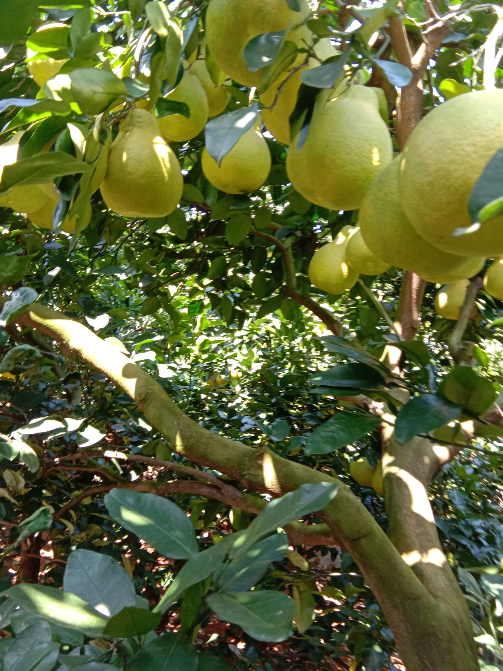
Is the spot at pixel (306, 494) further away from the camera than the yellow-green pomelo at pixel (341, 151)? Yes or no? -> no
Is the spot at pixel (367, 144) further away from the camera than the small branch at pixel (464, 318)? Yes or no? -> no
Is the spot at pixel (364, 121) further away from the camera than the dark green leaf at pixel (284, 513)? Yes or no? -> yes
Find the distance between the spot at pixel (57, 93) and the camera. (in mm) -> The depth is 690 millimetres.
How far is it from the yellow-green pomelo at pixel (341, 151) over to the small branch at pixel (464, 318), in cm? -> Roughly 84.4 centimetres.
